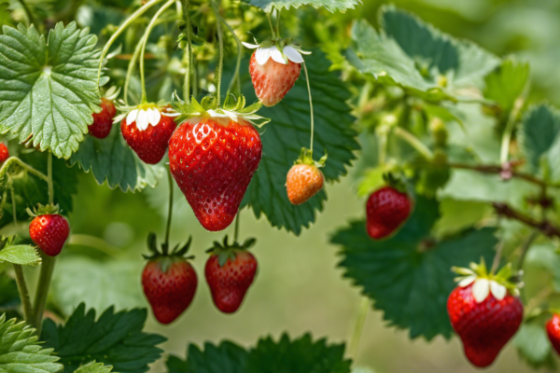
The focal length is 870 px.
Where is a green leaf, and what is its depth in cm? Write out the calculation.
Position in the image: (296, 138)
Endpoints: (273, 226), (328, 62)
Size in the image = √((328 − 273)² + (226 − 62)²) = 173 px
Real size ≈ 7.4 cm
Distance from the camera = focal length × real size ÷ size in the image = 870 × 7.4 ÷ 173 = 37.2 cm
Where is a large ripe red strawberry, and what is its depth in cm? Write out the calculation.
Position in the image: (214, 166)
Endpoints: (213, 230), (215, 118)
Size in the image = √((215 − 213)² + (230 − 118)²) = 112 px
Real size ≈ 4.0 cm
Distance from the camera = focal length × real size ÷ size in the image = 870 × 4.0 ÷ 112 = 31.1 cm
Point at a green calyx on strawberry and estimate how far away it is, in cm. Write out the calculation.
Position in the image: (217, 112)
Endpoints: (172, 105), (270, 119)
Size in the image = √((270 − 172)² + (119 − 105)²) = 99 px
Real size ≈ 3.5 cm
Distance from the camera = focal length × real size ÷ size in the image = 870 × 3.5 ÷ 99 = 30.8 cm
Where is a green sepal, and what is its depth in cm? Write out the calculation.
Position in the image: (230, 249)
Endpoints: (206, 252), (256, 241)
Size in the image = √((256 − 206)² + (252 − 241)²) = 51 px
Real size ≈ 2.1 cm
Distance from the camera = focal length × real size ÷ size in the image = 870 × 2.1 ÷ 51 = 35.8 cm
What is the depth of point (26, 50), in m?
0.31
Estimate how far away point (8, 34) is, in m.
0.31
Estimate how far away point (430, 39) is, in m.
0.48
